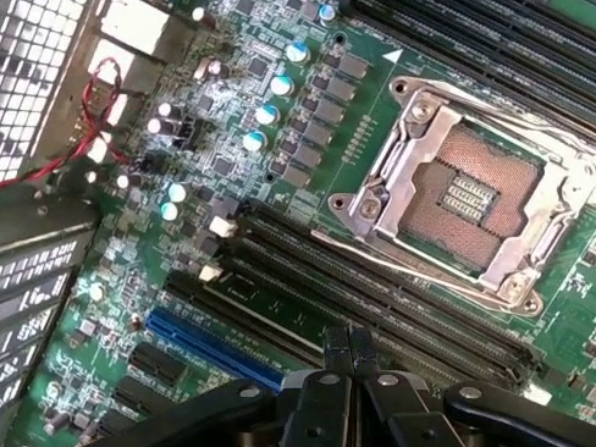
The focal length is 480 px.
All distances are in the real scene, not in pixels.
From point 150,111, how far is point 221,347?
0.368 feet

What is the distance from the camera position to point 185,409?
97 mm

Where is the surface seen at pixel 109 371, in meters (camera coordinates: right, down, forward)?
(-0.093, 0.073, 0.242)

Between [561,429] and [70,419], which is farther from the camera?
[70,419]

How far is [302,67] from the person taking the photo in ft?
0.67

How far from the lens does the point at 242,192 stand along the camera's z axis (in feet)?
0.71

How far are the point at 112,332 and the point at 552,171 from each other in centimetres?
21.2

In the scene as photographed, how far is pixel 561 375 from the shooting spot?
20.7 centimetres

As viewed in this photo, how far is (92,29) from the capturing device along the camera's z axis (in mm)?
184

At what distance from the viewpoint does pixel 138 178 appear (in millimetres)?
221

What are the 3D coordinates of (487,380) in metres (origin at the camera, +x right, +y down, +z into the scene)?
(0.083, 0.068, 0.209)

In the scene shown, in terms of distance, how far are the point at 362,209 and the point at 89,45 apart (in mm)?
127

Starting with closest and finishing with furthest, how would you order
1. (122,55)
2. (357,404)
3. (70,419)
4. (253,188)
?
(357,404) < (122,55) < (253,188) < (70,419)

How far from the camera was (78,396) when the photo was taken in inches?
9.70

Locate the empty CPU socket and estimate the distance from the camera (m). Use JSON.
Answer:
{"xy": [473, 202], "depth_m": 0.201}

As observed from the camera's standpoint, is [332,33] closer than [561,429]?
No

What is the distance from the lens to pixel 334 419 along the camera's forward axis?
0.09 m

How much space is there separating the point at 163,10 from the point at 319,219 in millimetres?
106
